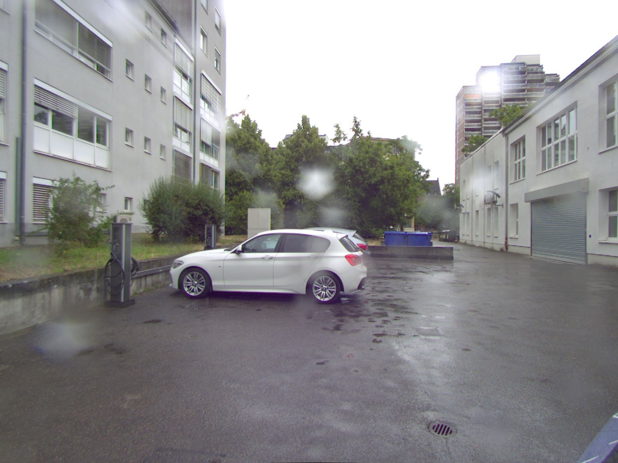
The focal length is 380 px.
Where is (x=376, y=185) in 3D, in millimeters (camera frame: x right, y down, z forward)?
(4608, -3065, 26069)

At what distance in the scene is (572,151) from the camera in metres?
19.0

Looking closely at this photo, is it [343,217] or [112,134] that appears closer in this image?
[112,134]

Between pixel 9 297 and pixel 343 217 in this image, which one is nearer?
pixel 9 297

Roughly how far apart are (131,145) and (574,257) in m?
21.7

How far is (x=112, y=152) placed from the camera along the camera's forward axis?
16.7m

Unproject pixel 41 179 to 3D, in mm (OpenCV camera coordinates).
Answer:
(-8763, -1630, 12748)

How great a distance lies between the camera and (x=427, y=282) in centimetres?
1060

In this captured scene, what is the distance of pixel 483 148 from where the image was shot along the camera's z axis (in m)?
33.6

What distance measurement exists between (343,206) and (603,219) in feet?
47.0

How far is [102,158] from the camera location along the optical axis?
16352 mm

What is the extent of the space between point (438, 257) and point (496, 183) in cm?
1645

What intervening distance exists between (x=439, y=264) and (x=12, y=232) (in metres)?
14.8

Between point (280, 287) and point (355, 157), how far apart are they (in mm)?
20794

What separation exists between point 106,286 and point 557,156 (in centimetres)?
2553

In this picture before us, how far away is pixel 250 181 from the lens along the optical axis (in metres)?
40.2

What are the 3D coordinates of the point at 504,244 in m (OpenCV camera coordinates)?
(14.54, 0.92, 28.25)

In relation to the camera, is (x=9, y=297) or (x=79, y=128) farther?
(x=79, y=128)

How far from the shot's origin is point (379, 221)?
92.0 ft

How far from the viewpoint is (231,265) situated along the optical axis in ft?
25.7

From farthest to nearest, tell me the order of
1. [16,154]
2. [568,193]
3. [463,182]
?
[463,182] → [568,193] → [16,154]

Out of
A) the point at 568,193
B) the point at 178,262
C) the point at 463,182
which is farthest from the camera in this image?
the point at 463,182

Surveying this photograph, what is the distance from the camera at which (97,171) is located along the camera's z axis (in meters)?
15.7
